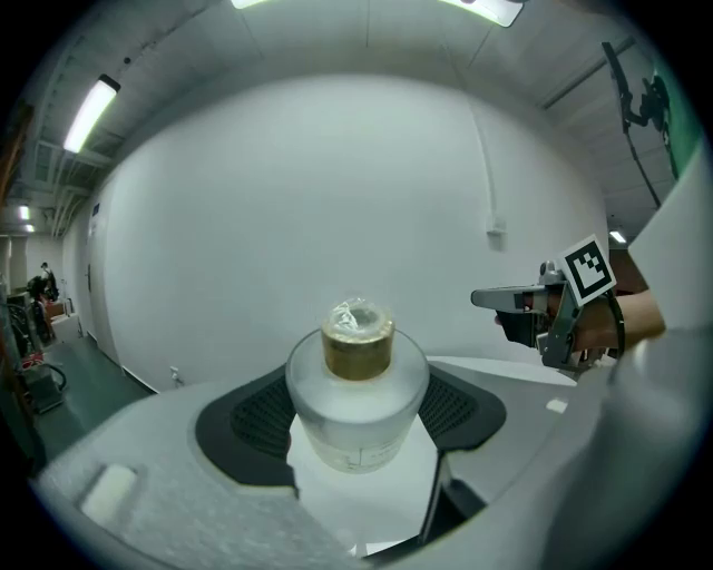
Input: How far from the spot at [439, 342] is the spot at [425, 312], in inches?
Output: 6.1 in
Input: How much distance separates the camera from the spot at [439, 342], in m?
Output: 0.650 m
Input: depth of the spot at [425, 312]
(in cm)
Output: 64.3 cm
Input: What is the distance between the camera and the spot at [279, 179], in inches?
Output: 23.3 in
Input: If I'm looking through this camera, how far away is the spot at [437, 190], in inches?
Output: 23.7 in
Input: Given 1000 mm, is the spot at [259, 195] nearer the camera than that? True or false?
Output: true
